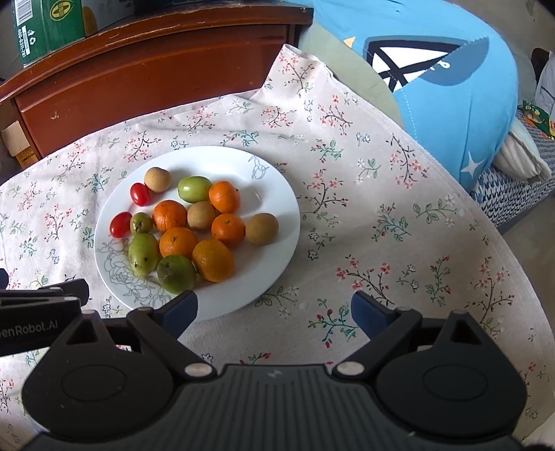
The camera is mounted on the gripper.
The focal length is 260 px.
Q: In the camera image, which one lacks the other on its right side: the tan fruit at x=263, y=227 or the red cherry tomato at x=120, y=223?
A: The tan fruit
Q: Suppose a bug flipped the camera feed horizontally. Would the red cherry tomato at x=120, y=223 then show up to the left or right of the tan fruit at x=263, y=227?
A: Right
